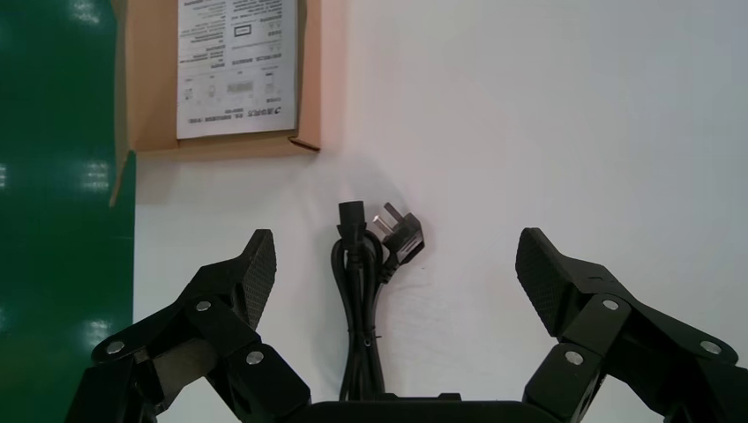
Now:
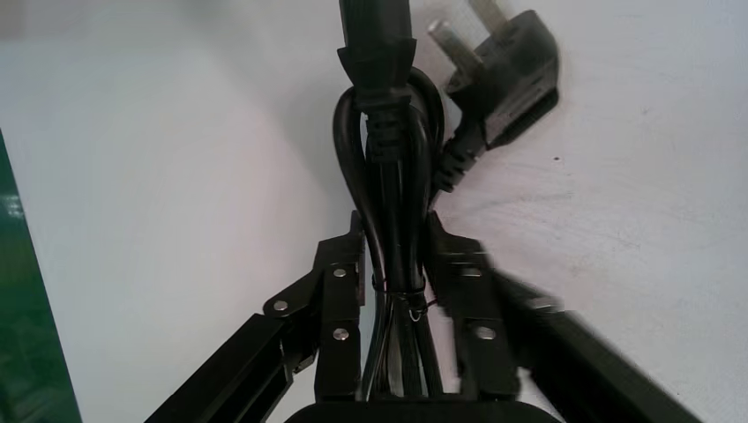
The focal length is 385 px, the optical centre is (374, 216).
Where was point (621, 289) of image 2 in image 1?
[457, 329]
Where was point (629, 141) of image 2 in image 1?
[450, 261]
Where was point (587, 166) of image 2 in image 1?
[436, 272]
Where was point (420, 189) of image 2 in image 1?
[363, 280]
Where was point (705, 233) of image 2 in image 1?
[484, 301]
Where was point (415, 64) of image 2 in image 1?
[364, 227]
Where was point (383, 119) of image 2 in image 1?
[352, 252]
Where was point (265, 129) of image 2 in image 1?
[295, 253]
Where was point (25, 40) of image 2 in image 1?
[172, 205]
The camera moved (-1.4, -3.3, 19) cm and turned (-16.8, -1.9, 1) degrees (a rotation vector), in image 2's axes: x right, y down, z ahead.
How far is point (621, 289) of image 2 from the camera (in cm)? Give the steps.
Match in image 1: (457, 329)
Lens distortion: small
Corrected for the turn = (457, 329) rotated by (16.8, 1.9, -1) degrees = (468, 212)
Shift in x = 468 - 621 = -153 px
Pixels from centre = 468 - 374 = 94 px
Depth = (focal length · move right - pixels from centre · move ahead) / shift = (385 · (-1.4) - 94 · 19) / (-153) = (-539 - 1786) / (-153) = -2325 / (-153) = 15.2 cm
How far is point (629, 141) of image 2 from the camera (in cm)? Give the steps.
Match in image 1: (450, 261)
Lens distortion: small
Corrected for the turn = (450, 261) rotated by (16.8, 1.9, -1) degrees = (464, 146)
Shift in x = 464 - 629 = -165 px
Pixels from centre = 464 - 374 = 90 px
Depth = (focal length · move right - pixels from centre · move ahead) / shift = (385 · (-1.4) - 90 · 19) / (-165) = (-539 - 1710) / (-165) = -2249 / (-165) = 13.6 cm
